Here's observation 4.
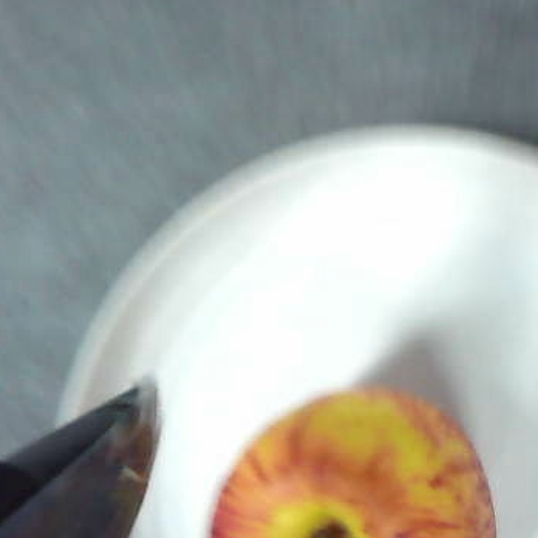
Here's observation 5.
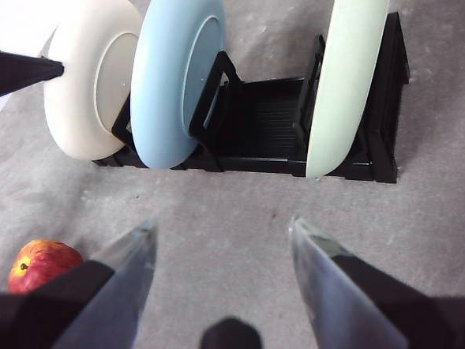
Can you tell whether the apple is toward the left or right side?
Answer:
Left.
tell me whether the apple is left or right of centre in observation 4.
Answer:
Right.
